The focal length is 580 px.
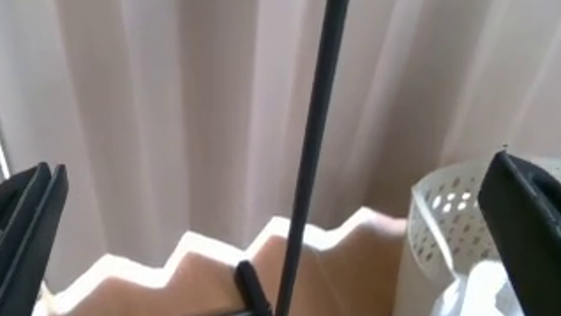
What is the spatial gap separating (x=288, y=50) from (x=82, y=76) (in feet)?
1.06

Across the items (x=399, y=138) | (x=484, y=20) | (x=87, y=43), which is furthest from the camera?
(x=399, y=138)

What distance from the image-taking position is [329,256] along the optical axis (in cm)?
126.7

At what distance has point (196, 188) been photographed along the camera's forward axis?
1096 mm

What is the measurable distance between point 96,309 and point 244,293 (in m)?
0.29

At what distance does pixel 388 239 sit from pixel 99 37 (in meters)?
0.81

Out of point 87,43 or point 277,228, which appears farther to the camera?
point 277,228

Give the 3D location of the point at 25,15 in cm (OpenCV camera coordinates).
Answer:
(-32.9, -18.5, 73.8)

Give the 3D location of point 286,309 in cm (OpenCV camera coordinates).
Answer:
(1.0, 25.4, 95.8)

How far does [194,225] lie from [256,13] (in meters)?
0.50

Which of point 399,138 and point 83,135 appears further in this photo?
point 399,138

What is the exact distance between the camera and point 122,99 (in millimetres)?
853

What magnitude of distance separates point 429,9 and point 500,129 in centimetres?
39.7

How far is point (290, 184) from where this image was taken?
47.30 inches

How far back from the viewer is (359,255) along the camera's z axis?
4.201 feet

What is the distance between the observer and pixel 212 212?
1.13 meters

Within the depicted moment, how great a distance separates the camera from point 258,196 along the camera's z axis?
1.12 metres

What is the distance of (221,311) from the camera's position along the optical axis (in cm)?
111.8

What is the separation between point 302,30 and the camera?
3.123 ft

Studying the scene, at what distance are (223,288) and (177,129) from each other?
0.37 metres

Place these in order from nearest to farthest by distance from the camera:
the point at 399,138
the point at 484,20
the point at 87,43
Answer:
the point at 87,43, the point at 484,20, the point at 399,138

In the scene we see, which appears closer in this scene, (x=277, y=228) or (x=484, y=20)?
(x=484, y=20)

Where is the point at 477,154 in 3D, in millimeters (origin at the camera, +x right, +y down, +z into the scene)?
(424, -6, 1300)
